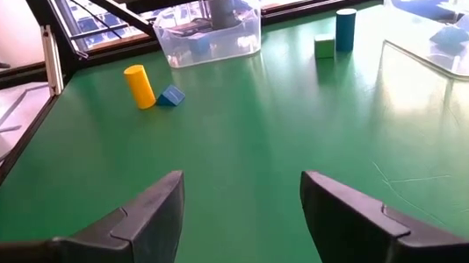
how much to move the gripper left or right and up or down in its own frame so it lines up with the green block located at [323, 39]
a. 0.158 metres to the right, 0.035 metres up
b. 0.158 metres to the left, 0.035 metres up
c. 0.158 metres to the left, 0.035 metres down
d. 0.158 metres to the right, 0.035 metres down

a.

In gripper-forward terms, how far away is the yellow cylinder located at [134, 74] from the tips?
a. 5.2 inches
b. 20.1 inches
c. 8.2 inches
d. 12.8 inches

d.

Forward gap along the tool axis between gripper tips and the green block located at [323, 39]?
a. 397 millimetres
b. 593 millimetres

a.

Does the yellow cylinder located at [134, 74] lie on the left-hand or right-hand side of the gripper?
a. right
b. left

b.

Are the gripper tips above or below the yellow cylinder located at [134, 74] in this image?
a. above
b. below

b.

